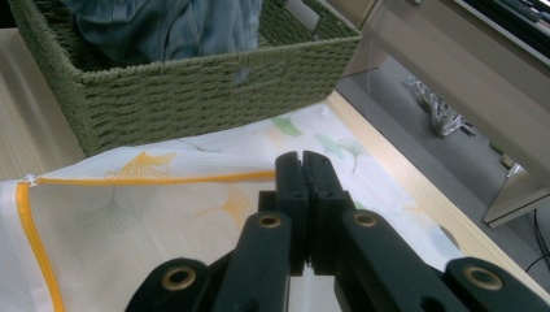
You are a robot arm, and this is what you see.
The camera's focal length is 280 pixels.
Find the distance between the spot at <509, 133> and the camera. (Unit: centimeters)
It's about 121 centimeters away.
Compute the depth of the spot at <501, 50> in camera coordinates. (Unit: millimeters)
About 1127 millimeters.
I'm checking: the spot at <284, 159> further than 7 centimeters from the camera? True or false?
true
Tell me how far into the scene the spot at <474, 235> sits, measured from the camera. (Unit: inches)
Roughly 16 inches from the viewpoint.
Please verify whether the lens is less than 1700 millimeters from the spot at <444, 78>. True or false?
true
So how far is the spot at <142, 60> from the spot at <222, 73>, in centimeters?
Somewhere around 10 centimeters.
